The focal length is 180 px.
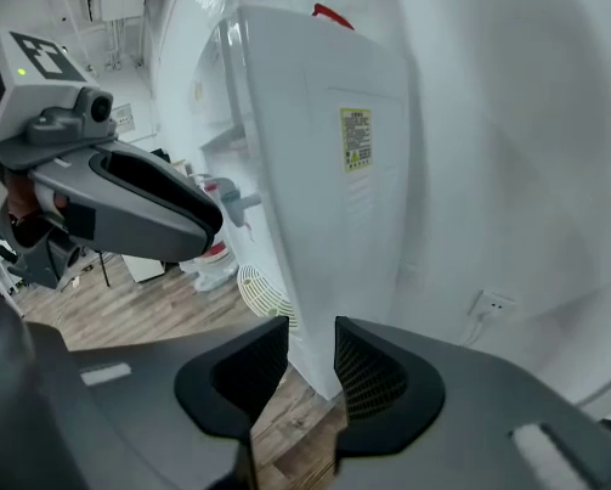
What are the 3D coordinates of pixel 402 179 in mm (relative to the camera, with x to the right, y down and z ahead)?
(162, -108, 272)

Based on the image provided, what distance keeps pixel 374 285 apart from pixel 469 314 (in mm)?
266

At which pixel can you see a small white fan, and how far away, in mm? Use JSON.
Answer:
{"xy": [254, 291], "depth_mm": 358}

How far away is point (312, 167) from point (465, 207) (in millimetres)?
296

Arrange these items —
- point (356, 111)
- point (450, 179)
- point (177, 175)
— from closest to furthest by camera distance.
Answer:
point (177, 175), point (356, 111), point (450, 179)

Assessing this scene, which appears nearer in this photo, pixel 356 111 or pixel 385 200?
pixel 356 111

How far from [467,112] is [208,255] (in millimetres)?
1150

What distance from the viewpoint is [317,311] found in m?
0.238

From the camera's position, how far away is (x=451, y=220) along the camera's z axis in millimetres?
288

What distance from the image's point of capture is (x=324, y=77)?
123 mm

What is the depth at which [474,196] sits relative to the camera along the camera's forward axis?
23.8cm

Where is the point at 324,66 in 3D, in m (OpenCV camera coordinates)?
(0.016, -0.155, 0.117)

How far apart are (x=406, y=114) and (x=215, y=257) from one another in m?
1.057

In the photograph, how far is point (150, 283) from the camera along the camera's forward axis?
3.687 feet

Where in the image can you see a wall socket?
[491, 308]

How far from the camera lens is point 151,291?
1.055 meters

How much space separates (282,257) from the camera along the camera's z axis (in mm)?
173

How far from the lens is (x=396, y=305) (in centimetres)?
48.8

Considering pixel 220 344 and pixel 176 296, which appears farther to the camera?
pixel 176 296
